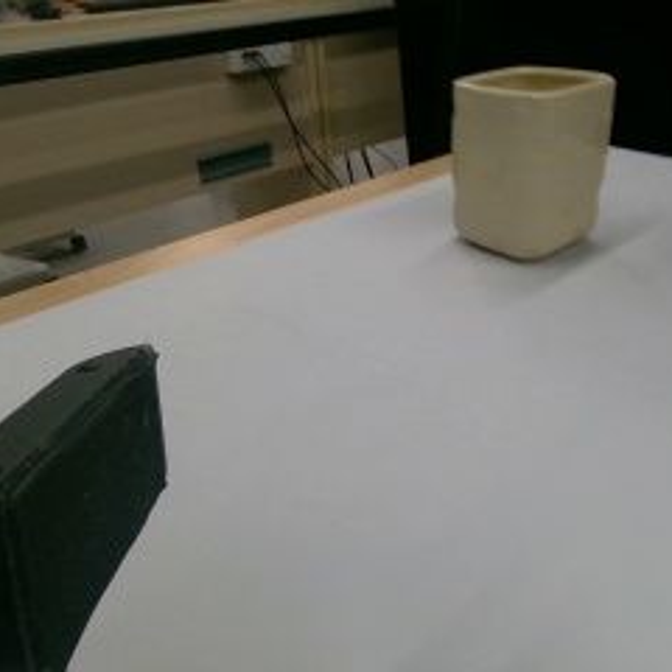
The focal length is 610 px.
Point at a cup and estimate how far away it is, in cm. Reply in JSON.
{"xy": [533, 155], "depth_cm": 36.1}
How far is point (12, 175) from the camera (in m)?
1.252
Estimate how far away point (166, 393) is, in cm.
30.4
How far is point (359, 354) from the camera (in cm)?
32.4
